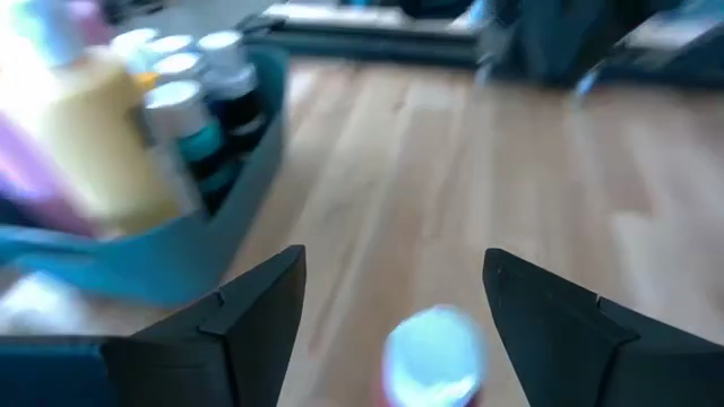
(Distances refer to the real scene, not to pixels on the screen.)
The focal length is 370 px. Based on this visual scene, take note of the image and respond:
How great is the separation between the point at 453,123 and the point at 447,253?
0.514ft

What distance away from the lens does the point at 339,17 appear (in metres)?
0.527

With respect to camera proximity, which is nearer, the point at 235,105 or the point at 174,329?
the point at 174,329

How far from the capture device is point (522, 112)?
36.1cm

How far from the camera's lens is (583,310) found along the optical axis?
68mm

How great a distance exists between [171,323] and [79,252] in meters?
0.147

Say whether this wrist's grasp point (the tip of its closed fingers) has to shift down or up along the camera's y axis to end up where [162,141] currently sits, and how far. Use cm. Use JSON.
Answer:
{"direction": "up", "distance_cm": 5.0}

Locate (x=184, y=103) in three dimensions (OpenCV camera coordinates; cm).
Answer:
(-9.7, -5.6, 19.8)

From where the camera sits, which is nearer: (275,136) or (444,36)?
(275,136)

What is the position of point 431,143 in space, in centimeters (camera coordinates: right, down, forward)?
(6.1, -5.7, 33.2)

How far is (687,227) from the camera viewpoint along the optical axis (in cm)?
25.3

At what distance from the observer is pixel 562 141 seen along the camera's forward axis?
0.327m

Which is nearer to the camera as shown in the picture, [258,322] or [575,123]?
[258,322]

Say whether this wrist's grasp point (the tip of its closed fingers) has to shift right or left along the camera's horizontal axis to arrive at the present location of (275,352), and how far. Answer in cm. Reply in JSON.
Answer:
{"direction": "left", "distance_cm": 3.0}

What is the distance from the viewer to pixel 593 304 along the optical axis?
0.070 metres

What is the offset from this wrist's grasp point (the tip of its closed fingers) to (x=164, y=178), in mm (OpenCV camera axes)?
(-107, -33, 68)

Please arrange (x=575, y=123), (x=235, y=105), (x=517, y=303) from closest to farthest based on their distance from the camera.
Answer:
(x=517, y=303)
(x=235, y=105)
(x=575, y=123)

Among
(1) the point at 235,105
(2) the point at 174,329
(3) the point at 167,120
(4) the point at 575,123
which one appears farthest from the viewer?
(4) the point at 575,123

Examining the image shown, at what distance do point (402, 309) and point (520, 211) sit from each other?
121mm

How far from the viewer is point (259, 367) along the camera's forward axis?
0.073 m

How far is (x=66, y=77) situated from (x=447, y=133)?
0.279m

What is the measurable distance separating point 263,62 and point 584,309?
0.919 feet

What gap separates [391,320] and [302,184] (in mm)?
136

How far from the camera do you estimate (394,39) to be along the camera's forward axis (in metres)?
0.459

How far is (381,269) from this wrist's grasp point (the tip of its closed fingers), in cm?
12.9

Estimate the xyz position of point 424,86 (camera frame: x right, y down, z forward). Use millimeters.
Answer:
(67, -133, 404)

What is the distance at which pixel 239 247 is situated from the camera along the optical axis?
0.815 ft
